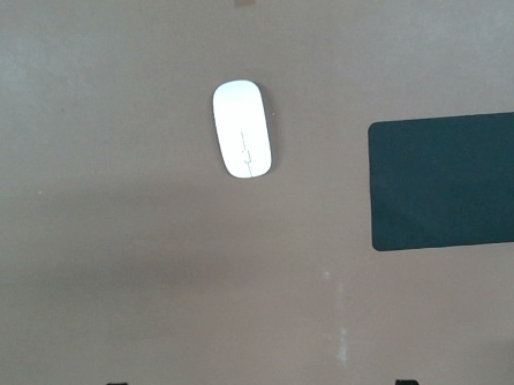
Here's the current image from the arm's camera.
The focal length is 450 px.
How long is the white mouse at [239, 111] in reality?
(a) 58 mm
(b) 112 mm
(b)
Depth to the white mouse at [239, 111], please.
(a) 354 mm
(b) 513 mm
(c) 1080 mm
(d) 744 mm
(b)
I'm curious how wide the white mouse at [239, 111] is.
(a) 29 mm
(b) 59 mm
(b)
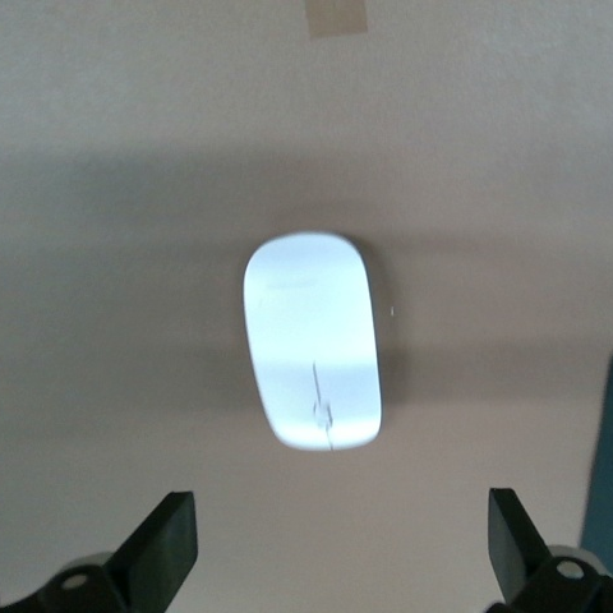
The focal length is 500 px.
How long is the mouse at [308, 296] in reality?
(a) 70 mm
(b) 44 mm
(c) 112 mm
(c)
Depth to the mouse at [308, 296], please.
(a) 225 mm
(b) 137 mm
(a)
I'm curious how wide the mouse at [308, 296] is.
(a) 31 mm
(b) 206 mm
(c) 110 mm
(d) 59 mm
(d)
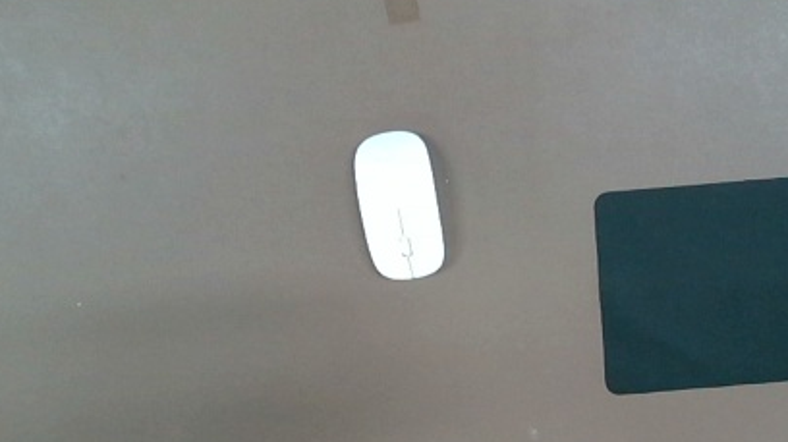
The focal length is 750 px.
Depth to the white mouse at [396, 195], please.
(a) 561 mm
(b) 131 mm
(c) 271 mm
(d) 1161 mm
(a)
